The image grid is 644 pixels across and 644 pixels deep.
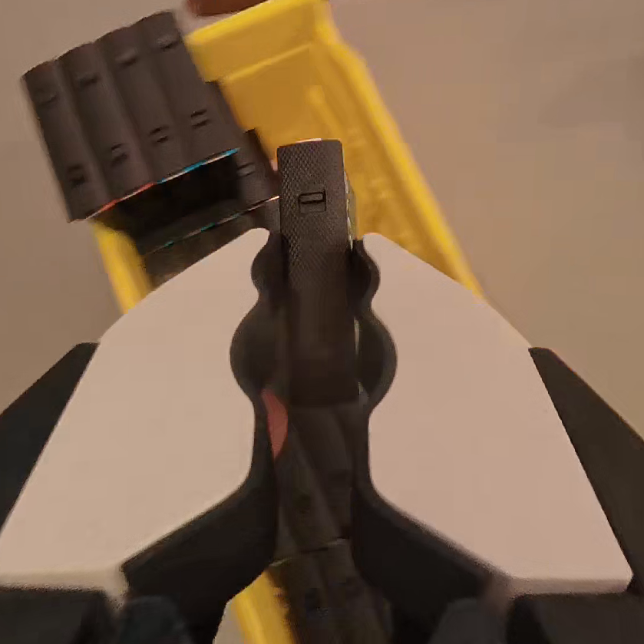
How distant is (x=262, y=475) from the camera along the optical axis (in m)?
0.075

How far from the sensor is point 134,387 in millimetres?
86

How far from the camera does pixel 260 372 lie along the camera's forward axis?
104 mm

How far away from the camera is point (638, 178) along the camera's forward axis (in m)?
0.308

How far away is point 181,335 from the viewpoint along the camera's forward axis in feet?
0.314
